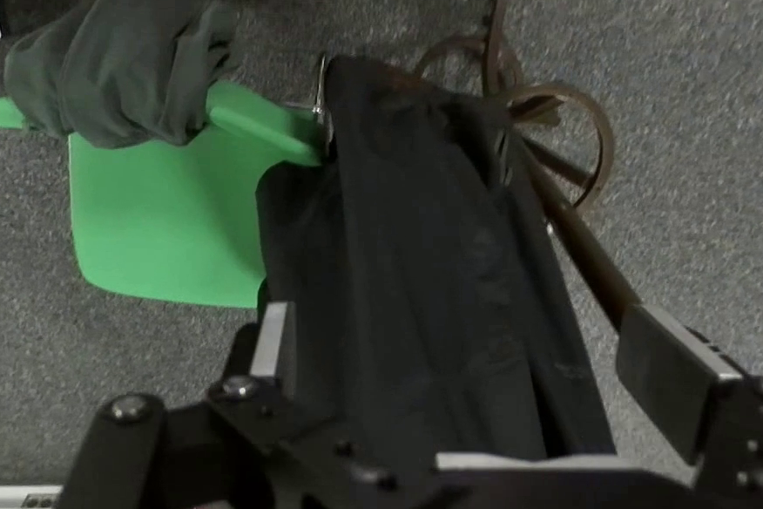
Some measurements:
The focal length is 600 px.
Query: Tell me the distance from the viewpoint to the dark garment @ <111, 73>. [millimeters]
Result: Somewhere near 711 millimeters.
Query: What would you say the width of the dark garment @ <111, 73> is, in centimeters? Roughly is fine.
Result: About 21 centimeters.
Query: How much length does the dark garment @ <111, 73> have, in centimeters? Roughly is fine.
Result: I make the dark garment @ <111, 73> about 29 centimeters.
